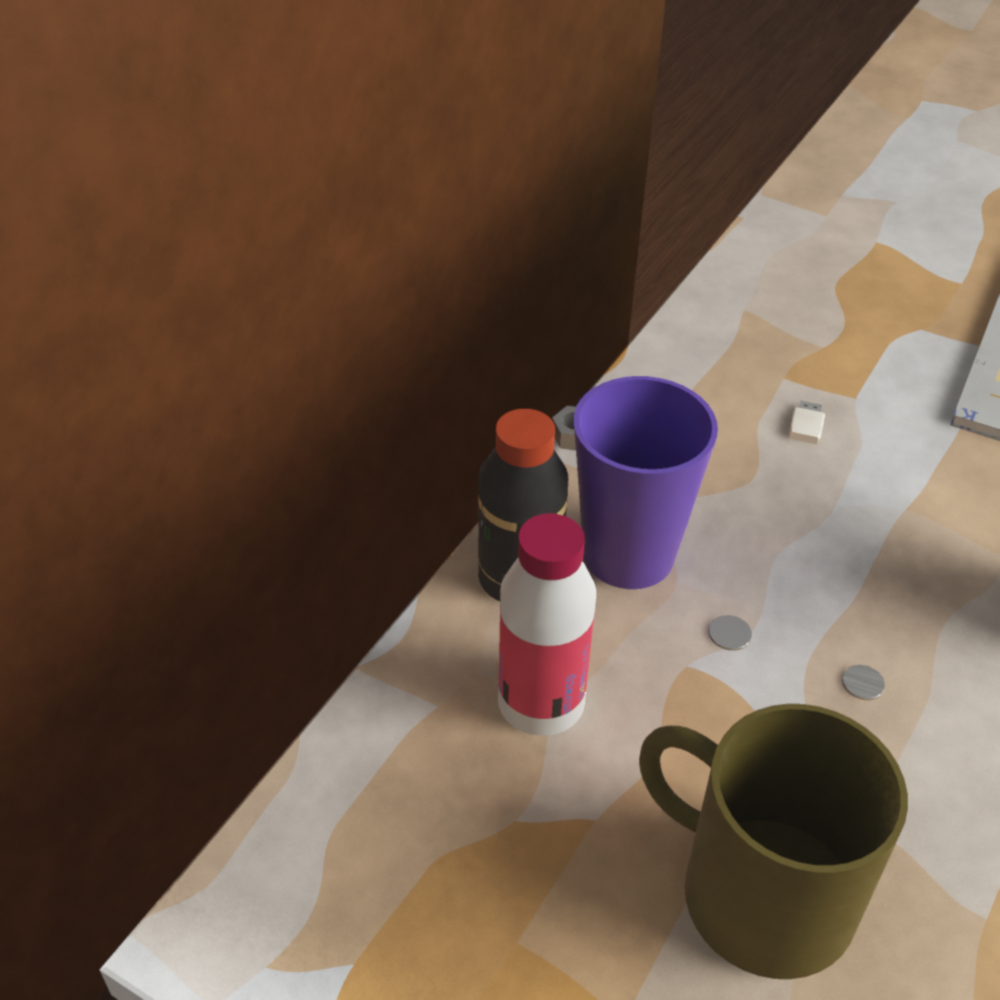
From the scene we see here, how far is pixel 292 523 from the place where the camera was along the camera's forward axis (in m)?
1.218

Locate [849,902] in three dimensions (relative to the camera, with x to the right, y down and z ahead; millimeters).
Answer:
(144, 166, 545)

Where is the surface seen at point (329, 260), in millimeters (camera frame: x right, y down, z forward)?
(-142, -199, 1099)

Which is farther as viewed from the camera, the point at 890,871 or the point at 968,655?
the point at 968,655

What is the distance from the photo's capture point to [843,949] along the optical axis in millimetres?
591

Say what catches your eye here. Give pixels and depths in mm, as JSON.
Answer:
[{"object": "cup", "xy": [636, 500], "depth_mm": 683}, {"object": "bottle", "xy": [546, 628], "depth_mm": 615}]

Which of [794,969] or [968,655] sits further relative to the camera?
[968,655]

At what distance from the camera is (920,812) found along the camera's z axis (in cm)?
65.0

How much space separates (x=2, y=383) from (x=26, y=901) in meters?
0.477

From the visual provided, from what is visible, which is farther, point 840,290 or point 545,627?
point 840,290

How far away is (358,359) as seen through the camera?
1207 millimetres

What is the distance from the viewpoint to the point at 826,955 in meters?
0.580

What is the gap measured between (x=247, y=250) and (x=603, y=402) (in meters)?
0.394

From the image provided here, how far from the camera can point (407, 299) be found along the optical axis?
4.085 ft

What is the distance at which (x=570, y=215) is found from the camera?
4.954ft

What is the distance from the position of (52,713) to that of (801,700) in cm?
59.0

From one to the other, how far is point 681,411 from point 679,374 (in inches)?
6.51

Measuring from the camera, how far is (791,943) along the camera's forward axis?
565mm
